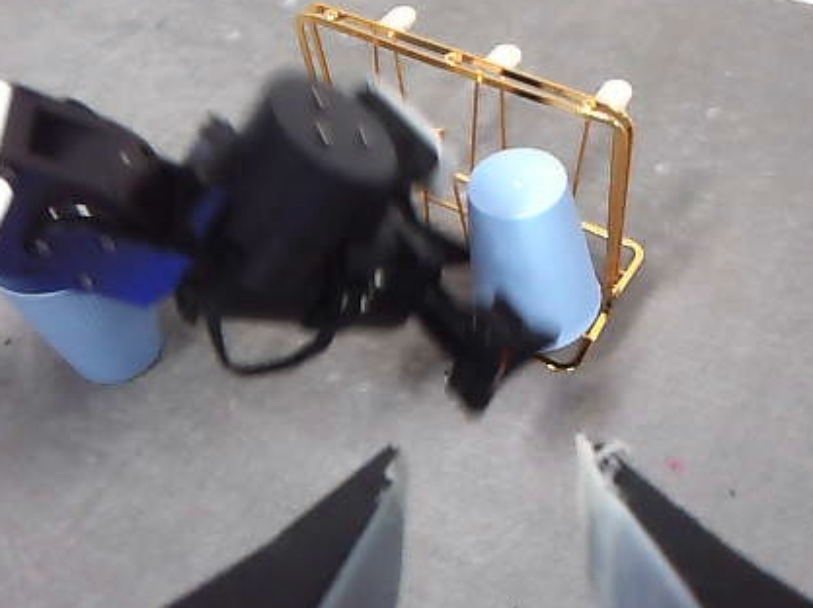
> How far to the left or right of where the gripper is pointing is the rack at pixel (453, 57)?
3.0 centimeters to the left.
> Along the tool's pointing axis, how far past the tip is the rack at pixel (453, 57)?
41.3 centimeters.
